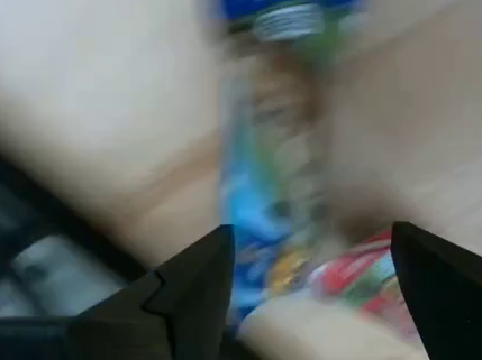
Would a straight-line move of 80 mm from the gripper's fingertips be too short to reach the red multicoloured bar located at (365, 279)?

nope

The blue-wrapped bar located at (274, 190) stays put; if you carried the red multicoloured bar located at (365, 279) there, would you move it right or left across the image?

left

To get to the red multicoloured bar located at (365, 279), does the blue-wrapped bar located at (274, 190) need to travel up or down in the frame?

down

